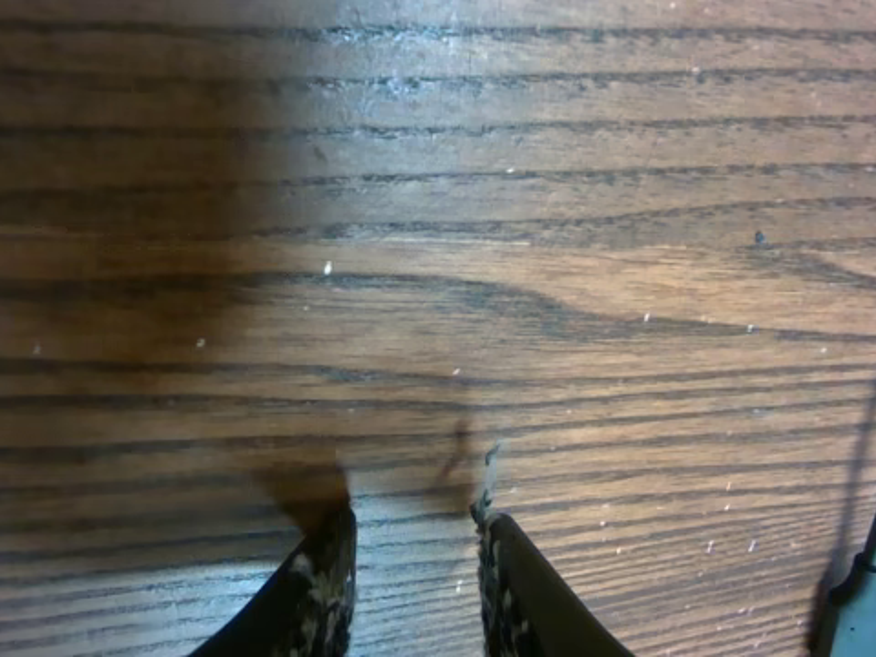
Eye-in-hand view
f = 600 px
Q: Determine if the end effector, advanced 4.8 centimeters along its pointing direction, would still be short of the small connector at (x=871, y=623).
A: no
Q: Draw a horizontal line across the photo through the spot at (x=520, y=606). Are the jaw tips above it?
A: Yes.
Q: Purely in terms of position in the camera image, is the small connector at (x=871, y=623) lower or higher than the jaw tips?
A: In the camera image, the small connector at (x=871, y=623) appears lower than the jaw tips.
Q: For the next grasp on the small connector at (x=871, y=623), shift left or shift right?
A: Right, judging by the image.
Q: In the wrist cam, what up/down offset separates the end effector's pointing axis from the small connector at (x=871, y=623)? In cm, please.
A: Target offset 5.8 centimeters down.
